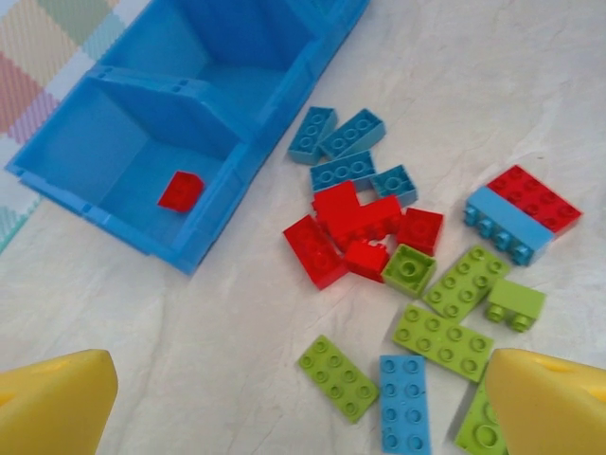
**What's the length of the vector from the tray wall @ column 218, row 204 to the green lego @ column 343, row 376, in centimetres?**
About 19.7 centimetres.

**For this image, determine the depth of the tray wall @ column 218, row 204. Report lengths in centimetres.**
About 36.7 centimetres.

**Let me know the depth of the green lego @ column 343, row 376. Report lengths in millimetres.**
About 282 millimetres.

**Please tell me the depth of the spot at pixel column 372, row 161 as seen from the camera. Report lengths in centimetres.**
About 35.4 centimetres.

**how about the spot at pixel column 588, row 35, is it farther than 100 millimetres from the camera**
Yes.

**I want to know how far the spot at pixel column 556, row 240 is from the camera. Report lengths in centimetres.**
About 28.8 centimetres.

